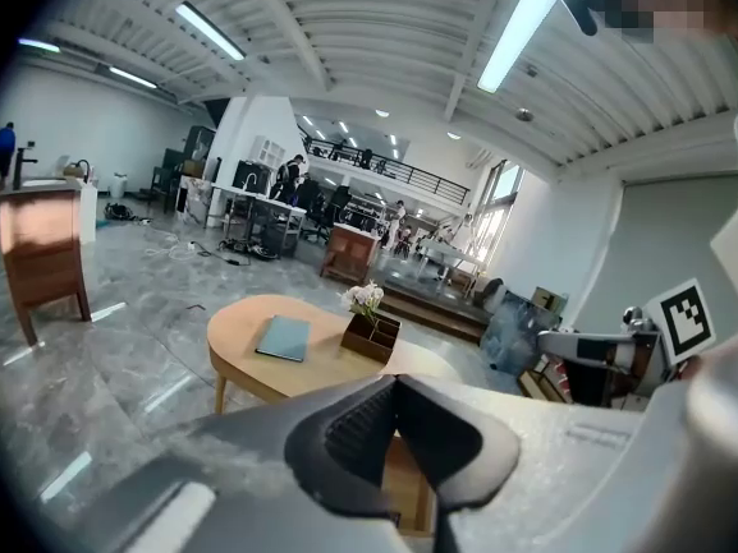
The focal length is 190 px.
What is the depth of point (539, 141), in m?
1.841
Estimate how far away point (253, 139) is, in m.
2.911
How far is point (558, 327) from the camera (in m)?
1.554
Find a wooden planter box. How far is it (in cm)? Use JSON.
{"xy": [361, 339], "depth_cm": 67.5}
